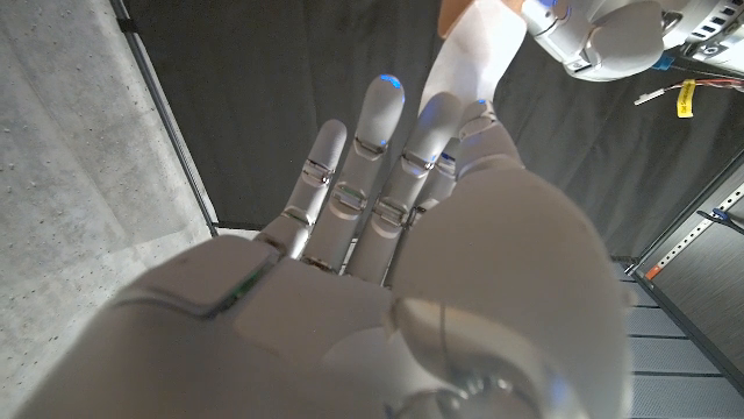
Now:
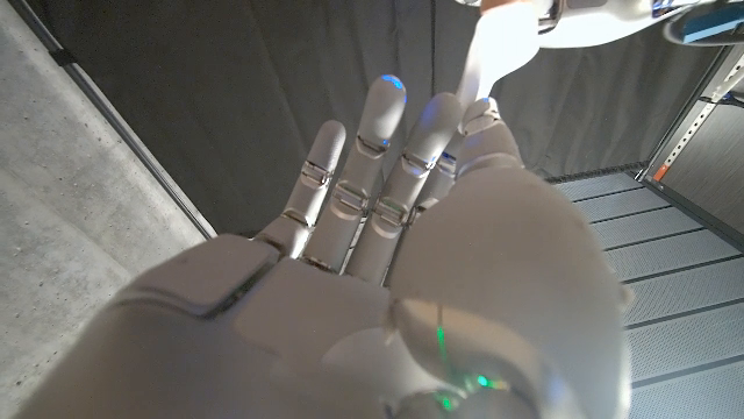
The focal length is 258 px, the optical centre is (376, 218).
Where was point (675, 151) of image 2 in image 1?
[669, 256]
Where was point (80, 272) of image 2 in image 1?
[81, 220]
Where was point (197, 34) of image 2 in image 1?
[251, 37]
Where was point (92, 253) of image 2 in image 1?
[97, 204]
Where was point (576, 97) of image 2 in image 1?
[580, 181]
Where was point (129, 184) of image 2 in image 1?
[150, 149]
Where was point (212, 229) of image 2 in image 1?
[213, 212]
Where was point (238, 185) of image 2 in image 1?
[250, 177]
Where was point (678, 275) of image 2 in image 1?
[654, 378]
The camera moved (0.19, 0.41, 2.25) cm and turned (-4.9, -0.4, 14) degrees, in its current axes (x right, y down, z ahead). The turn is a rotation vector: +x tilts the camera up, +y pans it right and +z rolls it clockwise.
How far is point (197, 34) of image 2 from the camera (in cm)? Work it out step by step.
Same point in image 1: (251, 37)
Lens distortion: small, but non-square pixels can throw off triangulation
Estimated depth ≈ 53.4 cm
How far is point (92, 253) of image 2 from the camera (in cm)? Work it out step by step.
Same point in image 1: (97, 204)
Lens distortion: small
Corrected for the turn = (97, 204) rotated by (4.9, 0.4, -14) degrees = (104, 249)
Shift in x = 104 - 92 = 12 px
Pixels from centre = 104 - 376 = -272 px
Depth = (focal length · move right - pixels from centre · move ahead) / shift = (258 · 0.19 - (-272) · 2.25) / 12 = (49.02 - (-612)) / 12 = 661.02 / 12 = 55.1 cm
